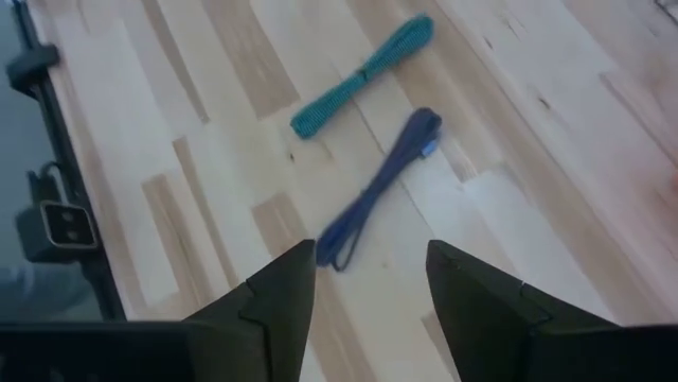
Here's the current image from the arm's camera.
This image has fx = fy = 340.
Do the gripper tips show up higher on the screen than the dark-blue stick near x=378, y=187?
No.

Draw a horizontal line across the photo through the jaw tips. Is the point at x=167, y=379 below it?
Yes.

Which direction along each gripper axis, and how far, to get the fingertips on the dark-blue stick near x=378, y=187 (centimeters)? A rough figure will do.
right by 2 / down by 4 / forward by 19

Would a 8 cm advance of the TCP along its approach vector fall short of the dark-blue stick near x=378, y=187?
Yes.

